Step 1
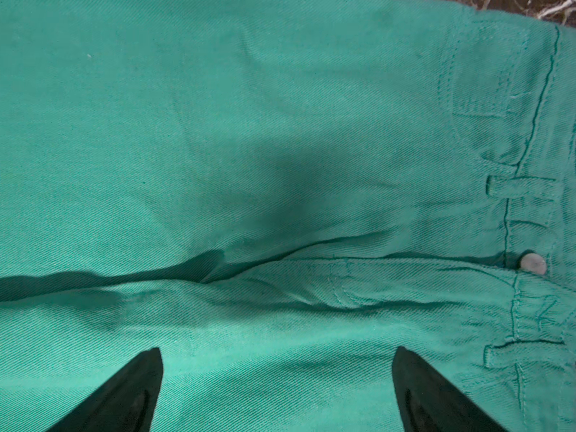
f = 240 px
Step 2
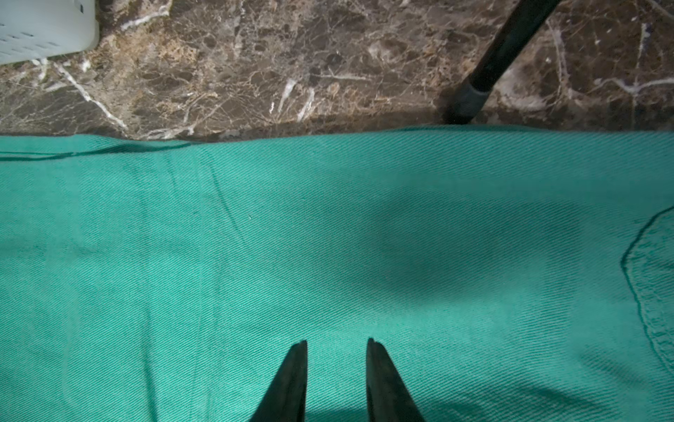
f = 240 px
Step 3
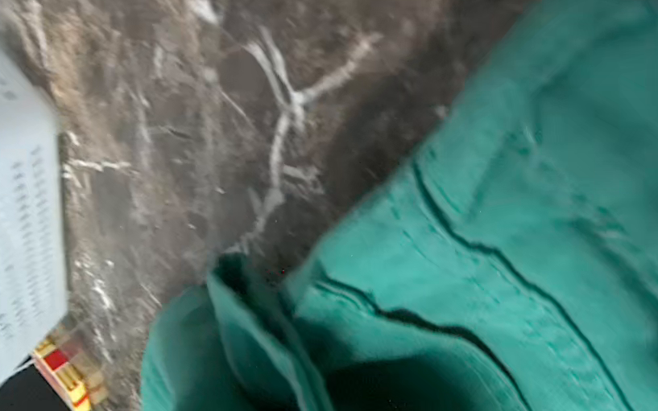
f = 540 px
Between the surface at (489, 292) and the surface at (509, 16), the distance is 0.060 m.
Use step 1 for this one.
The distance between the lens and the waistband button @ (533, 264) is 0.185 m.
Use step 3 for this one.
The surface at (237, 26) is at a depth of 0.189 m.
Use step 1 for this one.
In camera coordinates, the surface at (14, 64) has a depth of 0.161 m.
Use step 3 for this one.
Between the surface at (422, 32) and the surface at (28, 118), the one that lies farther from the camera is the surface at (28, 118).
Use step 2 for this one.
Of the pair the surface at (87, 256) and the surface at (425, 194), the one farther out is the surface at (87, 256).
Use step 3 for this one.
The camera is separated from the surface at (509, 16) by 0.117 m.
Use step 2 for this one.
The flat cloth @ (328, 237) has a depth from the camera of 0.156 m.
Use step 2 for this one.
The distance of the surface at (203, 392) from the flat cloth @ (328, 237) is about 0.124 m.
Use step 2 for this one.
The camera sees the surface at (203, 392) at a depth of 0.153 m.
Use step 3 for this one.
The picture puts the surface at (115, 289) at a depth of 0.452 m.
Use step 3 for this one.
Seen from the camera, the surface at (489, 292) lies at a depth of 0.128 m.
